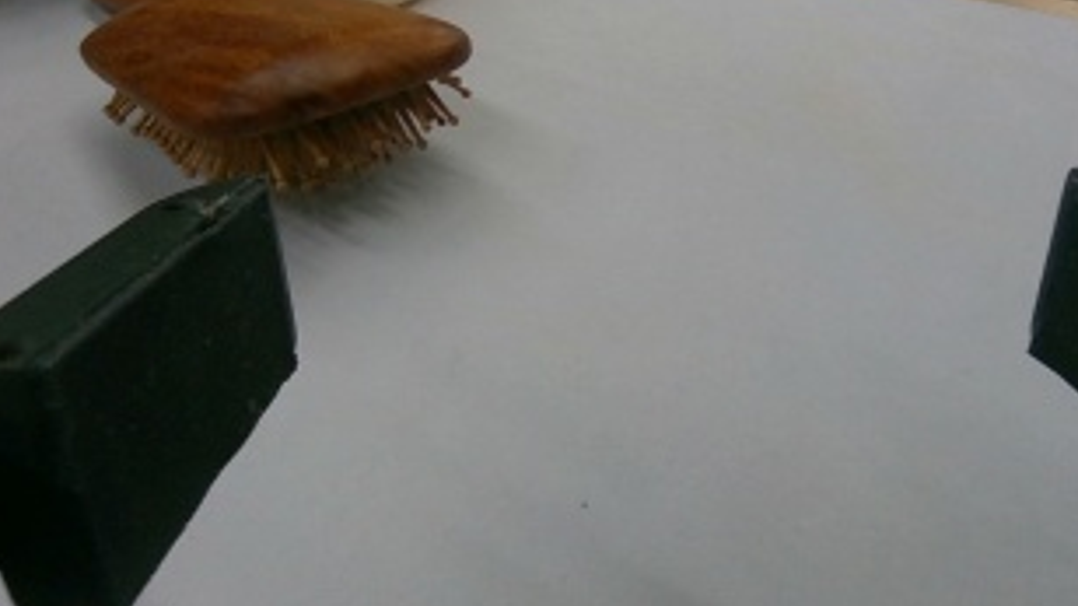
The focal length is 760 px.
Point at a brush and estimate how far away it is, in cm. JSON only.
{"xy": [271, 78], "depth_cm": 18.4}
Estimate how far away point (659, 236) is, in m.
0.219
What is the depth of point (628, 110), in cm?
27.9
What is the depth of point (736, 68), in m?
0.312
